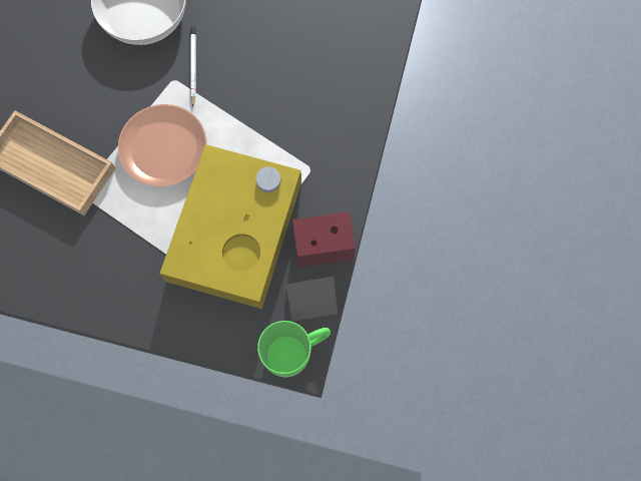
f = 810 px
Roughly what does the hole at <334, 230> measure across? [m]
0.011
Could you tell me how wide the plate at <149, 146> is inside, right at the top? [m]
0.131
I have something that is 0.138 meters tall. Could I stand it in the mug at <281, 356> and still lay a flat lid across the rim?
No.
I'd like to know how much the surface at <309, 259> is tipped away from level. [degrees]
89
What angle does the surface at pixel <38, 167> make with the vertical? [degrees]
90
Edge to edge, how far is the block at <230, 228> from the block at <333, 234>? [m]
0.011
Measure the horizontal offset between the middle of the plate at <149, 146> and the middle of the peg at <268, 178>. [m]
0.181
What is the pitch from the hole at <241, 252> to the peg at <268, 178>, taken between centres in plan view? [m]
0.114
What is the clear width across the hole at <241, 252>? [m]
0.055
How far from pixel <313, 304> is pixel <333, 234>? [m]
0.103
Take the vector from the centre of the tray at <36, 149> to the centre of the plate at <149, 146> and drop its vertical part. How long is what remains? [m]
0.173
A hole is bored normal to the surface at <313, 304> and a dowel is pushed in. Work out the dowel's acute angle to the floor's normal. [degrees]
57
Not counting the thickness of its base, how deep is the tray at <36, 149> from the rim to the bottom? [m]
0.019
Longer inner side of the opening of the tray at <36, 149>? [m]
0.166
